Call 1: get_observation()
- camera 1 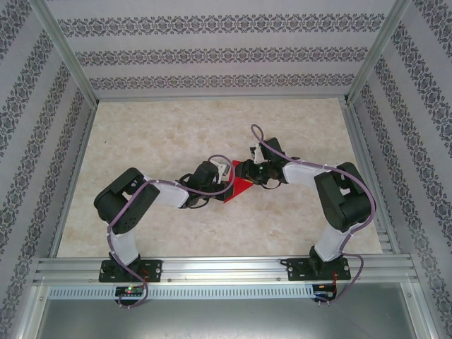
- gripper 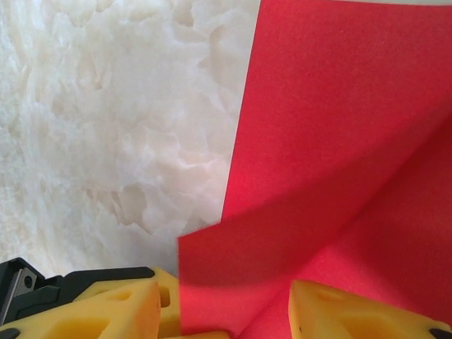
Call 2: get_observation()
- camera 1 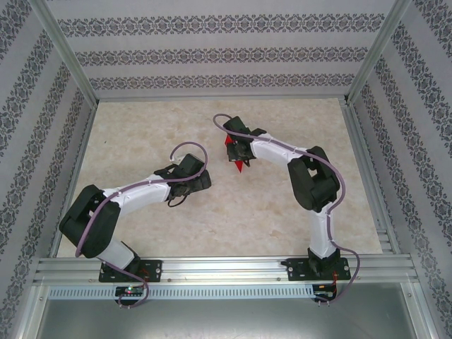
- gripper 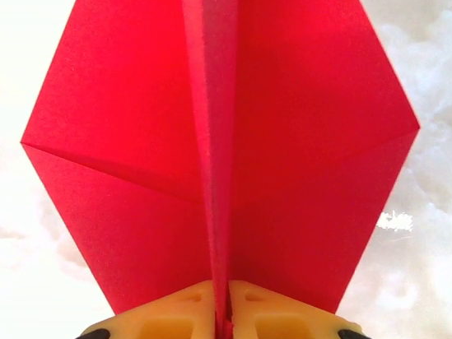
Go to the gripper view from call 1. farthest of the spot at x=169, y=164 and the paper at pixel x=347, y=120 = the spot at x=169, y=164
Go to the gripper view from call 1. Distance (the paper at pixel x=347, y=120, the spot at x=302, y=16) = 1.5 in
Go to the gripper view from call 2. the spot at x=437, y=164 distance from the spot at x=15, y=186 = 6.6 in
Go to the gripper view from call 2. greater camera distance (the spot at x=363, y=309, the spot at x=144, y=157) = the spot at x=363, y=309
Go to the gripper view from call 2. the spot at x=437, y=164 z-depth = 5.0 in
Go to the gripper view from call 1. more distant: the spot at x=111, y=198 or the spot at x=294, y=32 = the spot at x=111, y=198
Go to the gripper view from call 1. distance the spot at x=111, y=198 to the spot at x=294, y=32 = 6.0 in
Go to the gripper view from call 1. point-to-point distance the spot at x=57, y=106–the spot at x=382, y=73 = 9.1 in
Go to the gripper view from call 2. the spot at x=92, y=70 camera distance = 3.5 in
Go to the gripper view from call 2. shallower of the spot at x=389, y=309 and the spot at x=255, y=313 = the spot at x=255, y=313
